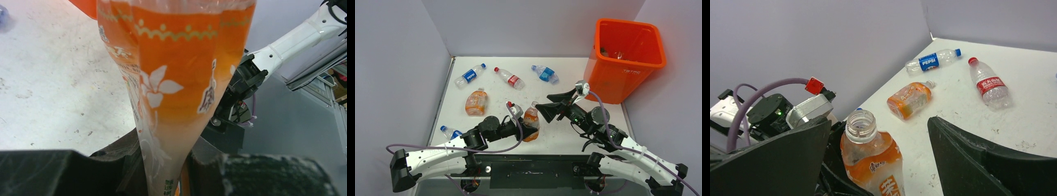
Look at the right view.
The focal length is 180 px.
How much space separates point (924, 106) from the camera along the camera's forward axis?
0.647 m

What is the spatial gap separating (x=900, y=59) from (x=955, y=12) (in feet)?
1.056

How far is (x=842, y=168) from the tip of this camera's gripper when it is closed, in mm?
118

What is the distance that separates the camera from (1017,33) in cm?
61.6

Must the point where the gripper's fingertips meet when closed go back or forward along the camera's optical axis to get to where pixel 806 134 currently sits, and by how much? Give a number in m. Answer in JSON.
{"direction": "back", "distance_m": 0.046}

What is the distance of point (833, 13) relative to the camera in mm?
674

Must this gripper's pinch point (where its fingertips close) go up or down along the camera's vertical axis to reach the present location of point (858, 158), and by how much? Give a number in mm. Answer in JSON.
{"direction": "down", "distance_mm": 47}

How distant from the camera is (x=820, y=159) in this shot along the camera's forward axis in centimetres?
12.8

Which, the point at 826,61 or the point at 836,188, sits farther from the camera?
the point at 826,61

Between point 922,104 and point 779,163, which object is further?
point 922,104

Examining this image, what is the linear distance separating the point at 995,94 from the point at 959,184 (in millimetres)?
501

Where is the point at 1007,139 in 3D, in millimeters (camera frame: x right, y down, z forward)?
(317, 107, 444)

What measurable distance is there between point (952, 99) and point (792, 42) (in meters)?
0.601

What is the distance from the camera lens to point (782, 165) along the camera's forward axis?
0.079m

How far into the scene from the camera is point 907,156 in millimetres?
538

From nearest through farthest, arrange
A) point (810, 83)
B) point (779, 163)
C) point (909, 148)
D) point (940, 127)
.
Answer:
1. point (779, 163)
2. point (940, 127)
3. point (810, 83)
4. point (909, 148)

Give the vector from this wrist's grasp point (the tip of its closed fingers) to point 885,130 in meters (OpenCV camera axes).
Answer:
(0.016, 0.101, 0.504)

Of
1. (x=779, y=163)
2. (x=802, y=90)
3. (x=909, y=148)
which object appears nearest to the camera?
(x=779, y=163)

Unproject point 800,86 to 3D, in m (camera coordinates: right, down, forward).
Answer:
(-0.324, -0.042, 0.700)

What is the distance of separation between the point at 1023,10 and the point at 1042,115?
34.4 centimetres

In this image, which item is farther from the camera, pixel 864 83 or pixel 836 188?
pixel 864 83

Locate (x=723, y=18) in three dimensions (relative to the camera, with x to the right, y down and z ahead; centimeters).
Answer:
(-46.8, -23.4, 51.8)

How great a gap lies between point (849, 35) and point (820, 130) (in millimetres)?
678

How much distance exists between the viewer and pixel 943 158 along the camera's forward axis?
11.6 centimetres

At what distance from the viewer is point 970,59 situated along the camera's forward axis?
0.646 meters

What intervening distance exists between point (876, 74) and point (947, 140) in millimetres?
783

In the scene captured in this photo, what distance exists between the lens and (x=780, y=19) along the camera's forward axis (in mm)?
591
